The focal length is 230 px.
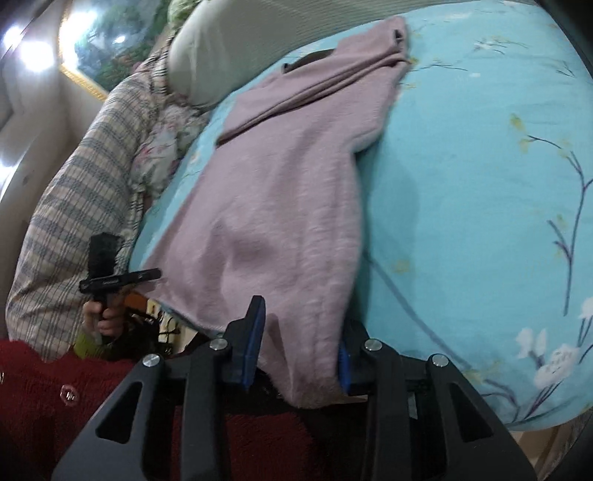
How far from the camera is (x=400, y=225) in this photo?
13.7 cm

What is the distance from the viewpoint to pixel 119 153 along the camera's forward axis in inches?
23.69

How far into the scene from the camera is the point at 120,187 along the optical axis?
0.63m

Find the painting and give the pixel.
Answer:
[108,40]

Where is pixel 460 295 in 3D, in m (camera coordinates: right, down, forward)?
(0.090, 0.028, 0.096)

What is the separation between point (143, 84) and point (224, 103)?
432 millimetres

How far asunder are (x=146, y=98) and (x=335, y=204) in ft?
3.30

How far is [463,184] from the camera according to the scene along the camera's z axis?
11.3 centimetres

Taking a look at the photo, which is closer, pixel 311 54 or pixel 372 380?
pixel 372 380

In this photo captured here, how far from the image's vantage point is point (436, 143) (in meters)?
0.14

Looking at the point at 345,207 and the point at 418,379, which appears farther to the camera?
the point at 345,207

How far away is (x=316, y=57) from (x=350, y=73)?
215mm

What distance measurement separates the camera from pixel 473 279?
0.09 meters

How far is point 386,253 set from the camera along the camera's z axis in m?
0.14

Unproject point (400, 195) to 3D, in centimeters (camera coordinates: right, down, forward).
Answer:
(7.5, -3.4, 14.5)

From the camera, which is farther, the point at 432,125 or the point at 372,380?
the point at 432,125

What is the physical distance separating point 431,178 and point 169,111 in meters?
0.97

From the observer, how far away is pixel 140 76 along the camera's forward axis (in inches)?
24.38
